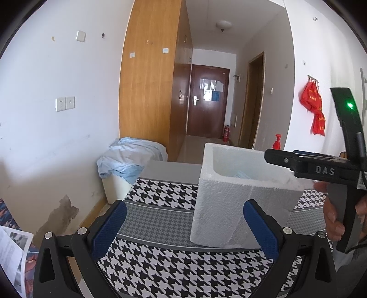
Q: distance camera the tall wooden wardrobe located at <149, 75>
Report lengths in meters.
A: About 1.21 m
Q: distance camera the red fire extinguisher located at <226, 133>
Report lengths in meters.
A: About 3.66 m
Q: distance camera the dark brown door located at <207, 100>
Report lengths in meters.
A: About 3.57 m
Q: distance camera the surface at <188, 117>
Report lengths in meters.
A: About 3.80 m
Q: distance camera the surface at <216, 237>
Report lengths in meters.
A: About 0.23 m
